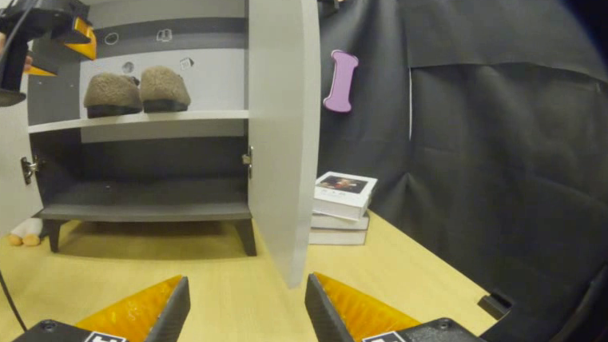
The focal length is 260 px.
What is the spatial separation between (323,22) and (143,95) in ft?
2.970

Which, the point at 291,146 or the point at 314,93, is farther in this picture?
the point at 291,146

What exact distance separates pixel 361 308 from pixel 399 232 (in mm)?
690

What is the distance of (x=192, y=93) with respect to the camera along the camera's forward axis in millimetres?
615

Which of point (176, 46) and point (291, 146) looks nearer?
point (291, 146)

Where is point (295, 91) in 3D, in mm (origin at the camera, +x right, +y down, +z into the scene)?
(-5, -82, 222)

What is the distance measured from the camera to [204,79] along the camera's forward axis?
613 millimetres

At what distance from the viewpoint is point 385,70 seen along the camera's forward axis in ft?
3.436

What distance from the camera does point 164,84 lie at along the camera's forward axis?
12.92 inches

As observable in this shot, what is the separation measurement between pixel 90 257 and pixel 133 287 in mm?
162

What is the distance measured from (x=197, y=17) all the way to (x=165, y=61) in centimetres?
17.6

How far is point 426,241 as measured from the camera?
44.14 inches

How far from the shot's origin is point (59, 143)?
39.9cm

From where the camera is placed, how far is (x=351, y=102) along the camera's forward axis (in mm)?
1053

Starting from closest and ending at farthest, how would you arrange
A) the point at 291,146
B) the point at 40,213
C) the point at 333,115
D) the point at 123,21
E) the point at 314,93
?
the point at 314,93, the point at 291,146, the point at 40,213, the point at 123,21, the point at 333,115

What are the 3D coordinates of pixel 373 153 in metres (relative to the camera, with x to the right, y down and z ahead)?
(0.325, -0.090, 1.151)

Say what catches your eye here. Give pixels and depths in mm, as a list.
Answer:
- white cabinet shelf (148, 120): 365 mm

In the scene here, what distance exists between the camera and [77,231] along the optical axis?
1.488ft
